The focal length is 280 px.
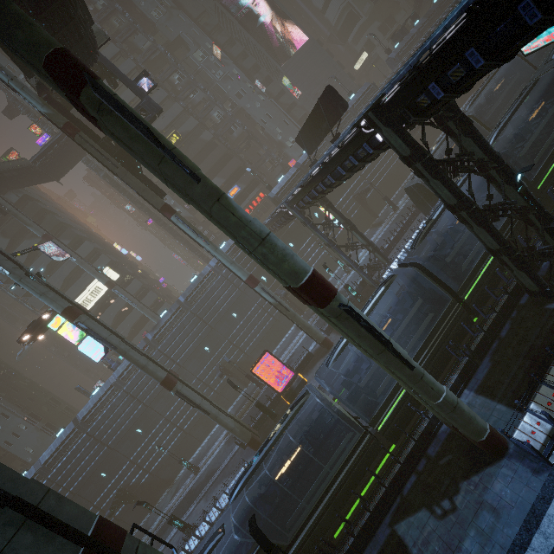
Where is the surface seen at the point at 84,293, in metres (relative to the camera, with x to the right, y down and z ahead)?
(-28.99, 2.54, 41.69)

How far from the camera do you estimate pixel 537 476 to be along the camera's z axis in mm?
9305

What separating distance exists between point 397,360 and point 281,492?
9518 millimetres

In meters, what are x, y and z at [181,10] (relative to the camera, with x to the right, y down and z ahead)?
(-16.31, -45.37, 47.22)

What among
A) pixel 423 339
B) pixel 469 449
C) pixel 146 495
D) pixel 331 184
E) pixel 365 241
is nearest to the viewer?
pixel 469 449

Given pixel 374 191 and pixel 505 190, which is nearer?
pixel 505 190

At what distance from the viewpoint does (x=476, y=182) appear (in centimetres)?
1791

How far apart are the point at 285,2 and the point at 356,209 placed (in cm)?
6605

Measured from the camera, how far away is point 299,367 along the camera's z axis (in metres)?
27.1

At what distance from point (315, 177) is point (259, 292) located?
36.0 feet

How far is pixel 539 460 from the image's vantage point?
9508 mm

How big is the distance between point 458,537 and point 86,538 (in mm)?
12227

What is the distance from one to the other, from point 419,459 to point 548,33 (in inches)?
774

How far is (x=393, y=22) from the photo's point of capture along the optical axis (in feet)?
212

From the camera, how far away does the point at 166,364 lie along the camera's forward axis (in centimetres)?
3416

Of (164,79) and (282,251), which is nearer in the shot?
(282,251)

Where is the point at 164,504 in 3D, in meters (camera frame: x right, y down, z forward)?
(-12.97, 26.08, 31.80)

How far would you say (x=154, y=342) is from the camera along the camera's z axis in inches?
1348

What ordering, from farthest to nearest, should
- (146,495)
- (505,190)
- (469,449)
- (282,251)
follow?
(146,495) → (505,190) → (469,449) → (282,251)

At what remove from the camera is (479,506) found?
9.93 meters

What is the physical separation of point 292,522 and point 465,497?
7536mm

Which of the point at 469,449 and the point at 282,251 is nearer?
the point at 282,251

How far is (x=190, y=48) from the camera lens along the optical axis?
48.5 m
